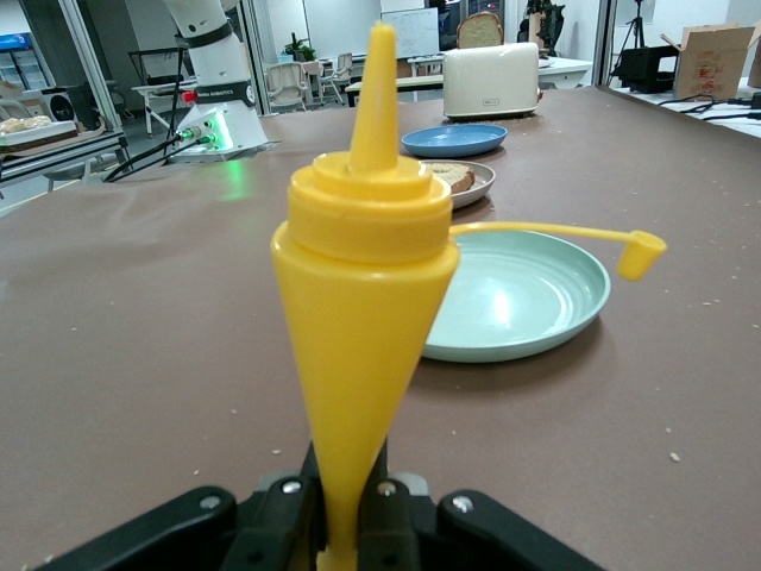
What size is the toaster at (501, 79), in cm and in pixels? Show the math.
Real span ≈ 22.4 cm
Edge pixels: (444, 84), (538, 77)
Span in the image = √((538 - 444)² + (84 - 77)²) = 94 px
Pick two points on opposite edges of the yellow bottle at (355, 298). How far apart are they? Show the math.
Real span ≈ 3.3 cm
Edge pixels: (275, 272), (430, 323)
Span in the image = √((430 - 275)² + (323 - 272)²) = 163 px
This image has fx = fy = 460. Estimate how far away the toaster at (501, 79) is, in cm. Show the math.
Depth = focal length · real span / span in the image = 460 · 22.4 / 94 = 109.6 cm
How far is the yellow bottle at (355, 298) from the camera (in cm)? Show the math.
Depth = focal length · real span / span in the image = 460 · 3.3 / 163 = 9.3 cm
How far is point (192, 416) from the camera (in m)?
0.283
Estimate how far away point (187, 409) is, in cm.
29.1
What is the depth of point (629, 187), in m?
0.592
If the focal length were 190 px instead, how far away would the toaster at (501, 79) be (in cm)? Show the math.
Depth = focal length · real span / span in the image = 190 · 22.4 / 94 = 45.3 cm
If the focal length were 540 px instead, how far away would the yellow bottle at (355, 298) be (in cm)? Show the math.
Depth = focal length · real span / span in the image = 540 · 3.3 / 163 = 10.9 cm
